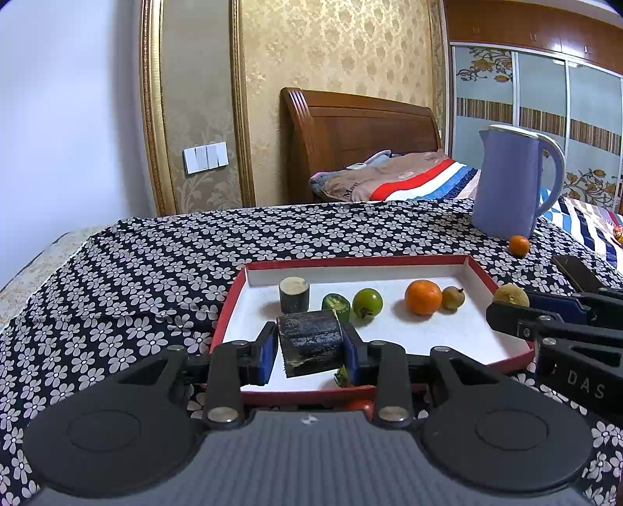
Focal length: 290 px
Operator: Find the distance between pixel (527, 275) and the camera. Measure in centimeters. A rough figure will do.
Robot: About 37cm.
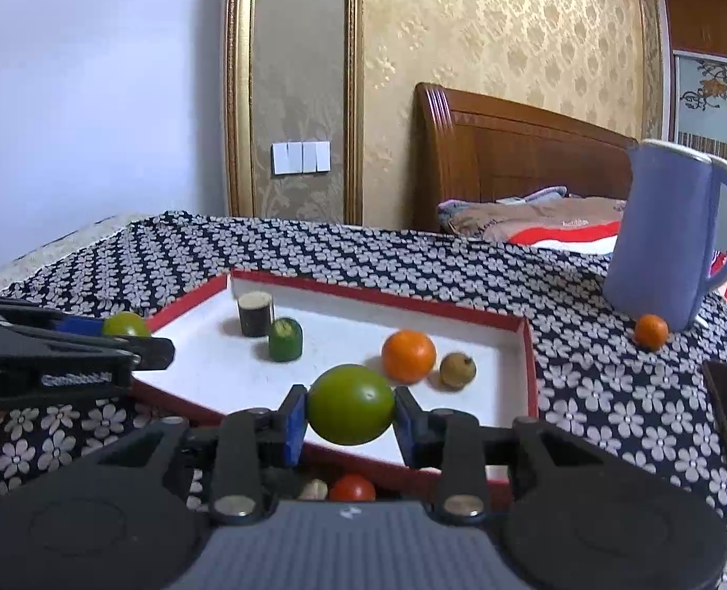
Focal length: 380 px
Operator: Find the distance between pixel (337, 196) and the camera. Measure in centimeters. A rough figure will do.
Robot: About 118cm.
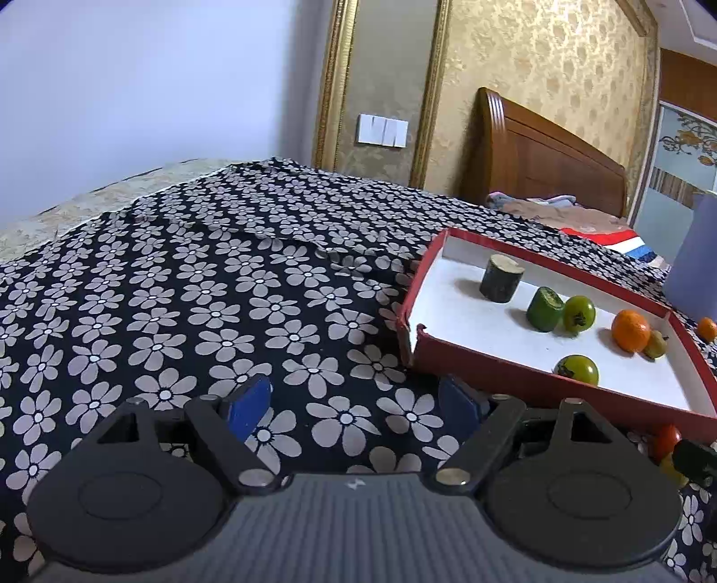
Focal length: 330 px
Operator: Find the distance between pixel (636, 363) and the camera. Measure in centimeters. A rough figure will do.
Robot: About 23cm.
